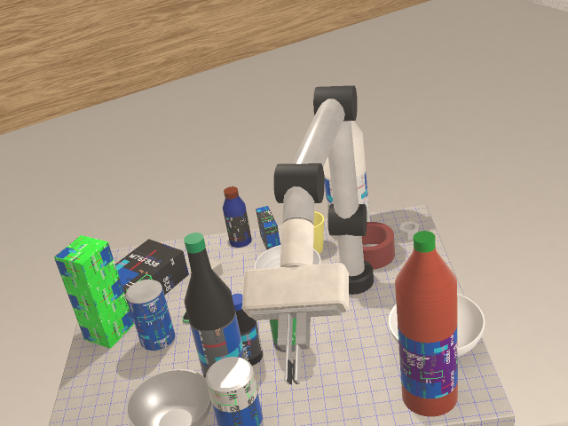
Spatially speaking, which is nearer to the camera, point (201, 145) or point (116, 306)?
point (116, 306)

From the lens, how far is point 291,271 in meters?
1.007

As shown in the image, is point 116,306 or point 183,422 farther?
point 116,306

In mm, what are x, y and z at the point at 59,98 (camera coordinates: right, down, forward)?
(-1390, -708, 4561)

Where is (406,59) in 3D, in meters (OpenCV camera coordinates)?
(0.778, -0.975, 4.655)

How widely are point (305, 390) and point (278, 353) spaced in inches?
4.11

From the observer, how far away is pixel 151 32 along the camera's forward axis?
15.270ft

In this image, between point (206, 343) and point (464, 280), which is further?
point (464, 280)

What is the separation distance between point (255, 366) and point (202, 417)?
172mm

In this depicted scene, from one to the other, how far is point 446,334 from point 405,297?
8.8 centimetres

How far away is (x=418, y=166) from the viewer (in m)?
3.507

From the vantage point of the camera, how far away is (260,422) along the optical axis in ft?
3.838

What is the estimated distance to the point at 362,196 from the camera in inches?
59.72

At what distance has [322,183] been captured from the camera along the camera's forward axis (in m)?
1.103

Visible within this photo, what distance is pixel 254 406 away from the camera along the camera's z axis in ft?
3.746

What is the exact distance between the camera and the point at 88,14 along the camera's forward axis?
174.19 inches

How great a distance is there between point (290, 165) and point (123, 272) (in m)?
0.542
